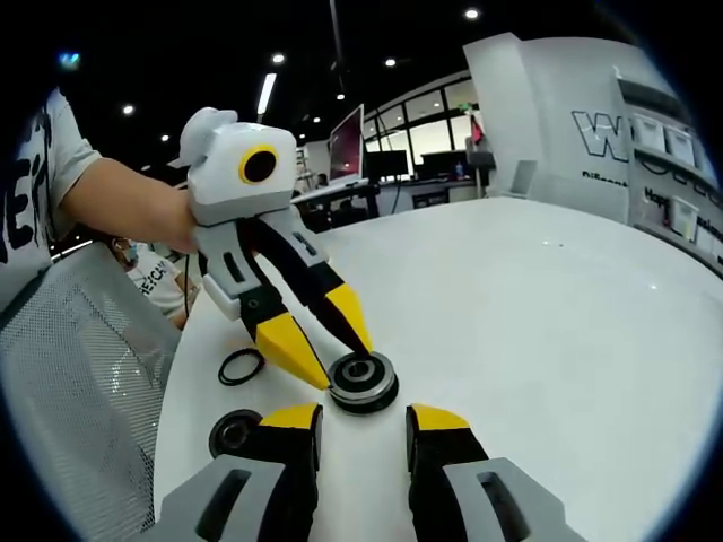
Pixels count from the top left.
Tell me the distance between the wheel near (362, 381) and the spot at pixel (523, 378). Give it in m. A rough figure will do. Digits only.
0.11

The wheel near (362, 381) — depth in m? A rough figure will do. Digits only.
0.13

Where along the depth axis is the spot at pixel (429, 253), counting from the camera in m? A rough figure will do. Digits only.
0.36

